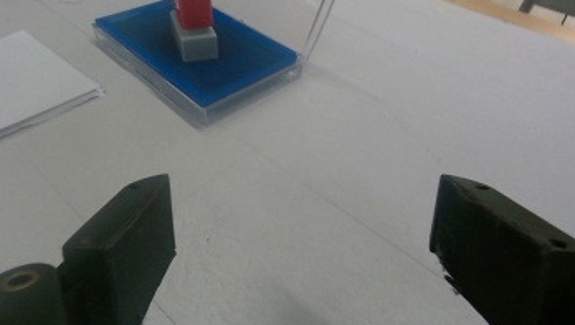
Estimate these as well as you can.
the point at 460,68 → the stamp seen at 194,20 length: 21 cm.
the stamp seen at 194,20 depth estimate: 22 cm.
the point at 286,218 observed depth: 18 cm.
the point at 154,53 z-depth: 24 cm.
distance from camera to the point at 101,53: 26 cm.
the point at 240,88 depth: 22 cm.
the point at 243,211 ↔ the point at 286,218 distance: 2 cm.
